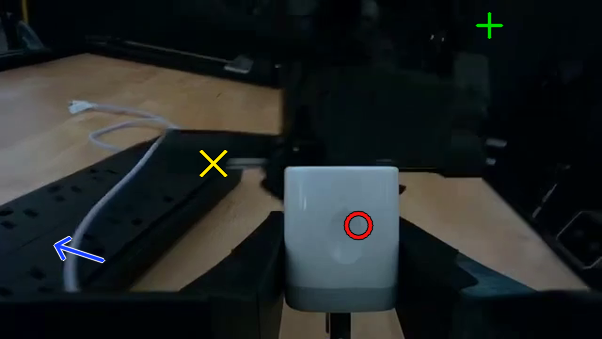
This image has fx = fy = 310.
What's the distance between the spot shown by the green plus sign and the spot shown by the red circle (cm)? 66.6 centimeters
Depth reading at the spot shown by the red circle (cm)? 8.3 centimeters
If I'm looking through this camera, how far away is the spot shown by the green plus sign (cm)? 57.4 centimeters
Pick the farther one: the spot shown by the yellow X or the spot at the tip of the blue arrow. the spot at the tip of the blue arrow
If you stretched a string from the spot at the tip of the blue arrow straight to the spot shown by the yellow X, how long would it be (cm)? 11.9 centimeters
